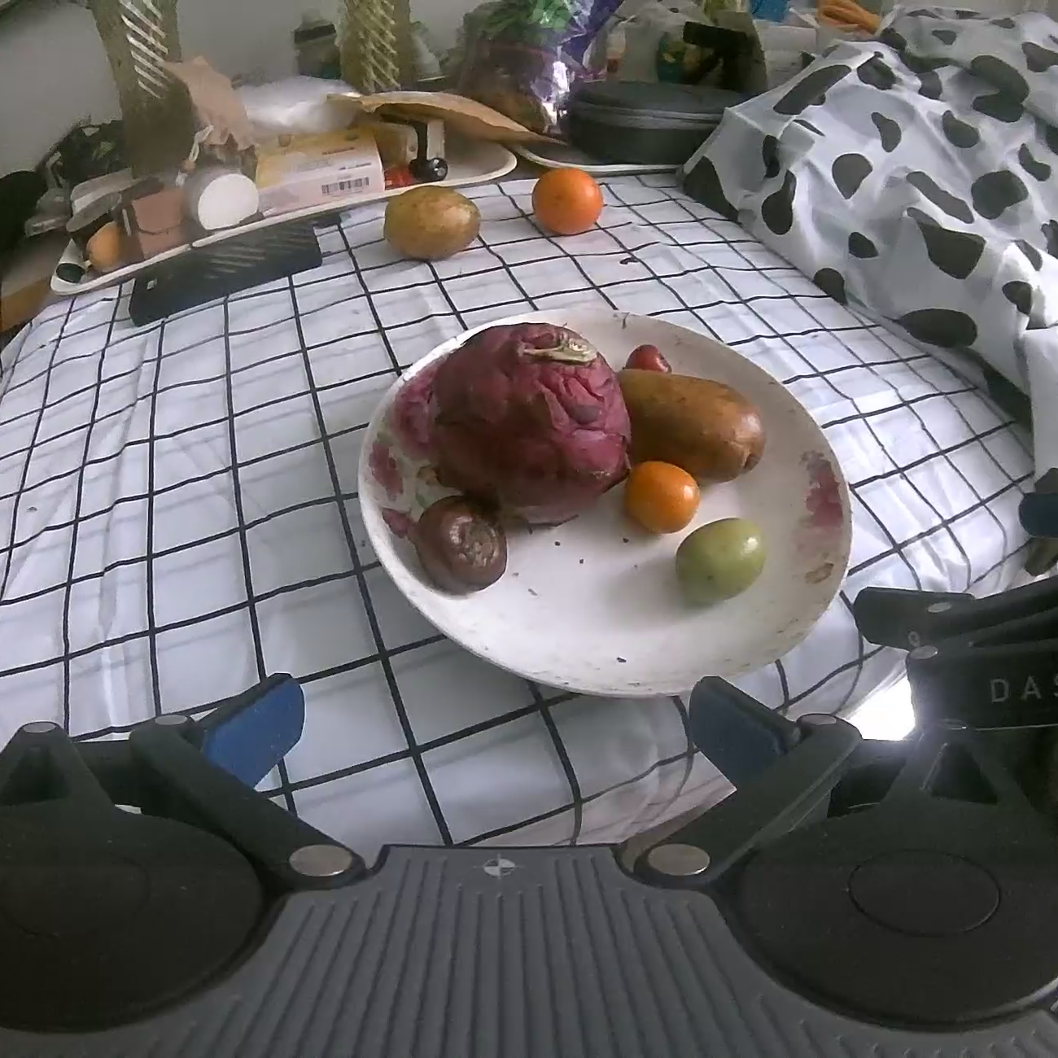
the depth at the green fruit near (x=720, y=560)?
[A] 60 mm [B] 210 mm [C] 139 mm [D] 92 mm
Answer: B
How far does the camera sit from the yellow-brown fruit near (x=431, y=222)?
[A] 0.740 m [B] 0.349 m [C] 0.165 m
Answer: B
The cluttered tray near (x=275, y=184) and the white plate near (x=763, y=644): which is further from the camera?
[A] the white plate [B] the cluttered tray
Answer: B
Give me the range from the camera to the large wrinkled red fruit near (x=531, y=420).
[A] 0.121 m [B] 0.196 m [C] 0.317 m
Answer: B
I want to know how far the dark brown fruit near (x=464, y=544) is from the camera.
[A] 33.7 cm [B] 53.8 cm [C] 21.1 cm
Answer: C
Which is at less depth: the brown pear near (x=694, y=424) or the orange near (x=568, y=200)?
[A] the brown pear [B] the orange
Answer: A
